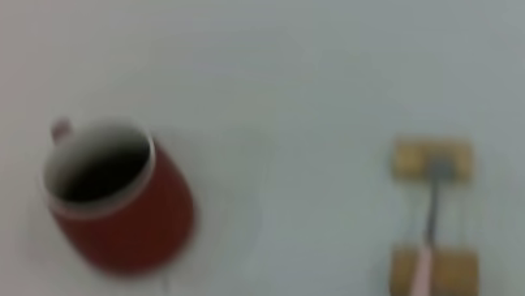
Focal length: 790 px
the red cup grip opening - 9 cm
